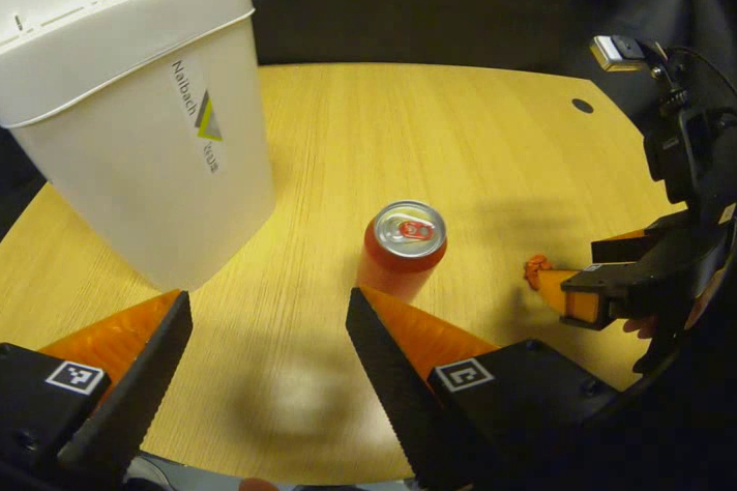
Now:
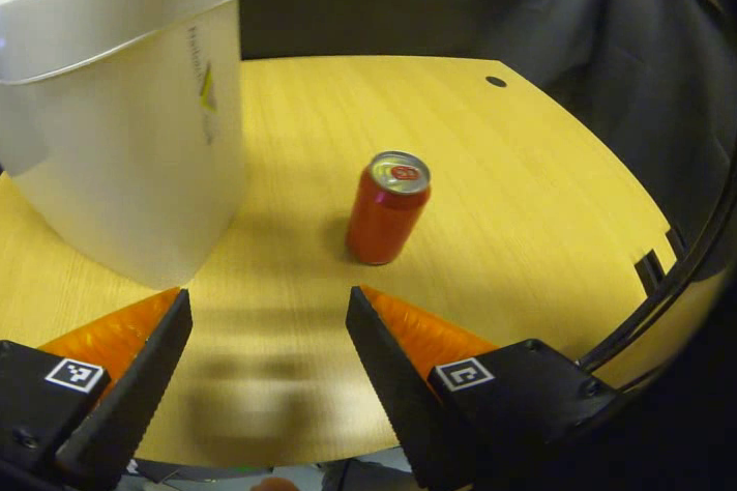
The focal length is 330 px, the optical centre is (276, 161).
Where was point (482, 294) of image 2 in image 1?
hidden
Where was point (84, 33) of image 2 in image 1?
[47, 90]
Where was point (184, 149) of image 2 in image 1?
[179, 178]
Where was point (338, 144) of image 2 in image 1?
[386, 166]
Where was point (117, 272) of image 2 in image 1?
[134, 270]
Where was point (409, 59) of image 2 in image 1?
[489, 71]
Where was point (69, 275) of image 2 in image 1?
[96, 265]
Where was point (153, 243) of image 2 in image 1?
[151, 257]
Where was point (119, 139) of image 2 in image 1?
[100, 174]
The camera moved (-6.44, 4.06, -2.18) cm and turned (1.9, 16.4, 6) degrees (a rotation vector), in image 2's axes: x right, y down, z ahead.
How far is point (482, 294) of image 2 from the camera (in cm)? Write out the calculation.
In image 1: hidden, so can't triangulate
Depth ~ 25.8 cm
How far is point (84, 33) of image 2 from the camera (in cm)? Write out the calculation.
In image 1: (47, 90)
Lens distortion: too large to triangulate
Depth ~ 11.5 cm
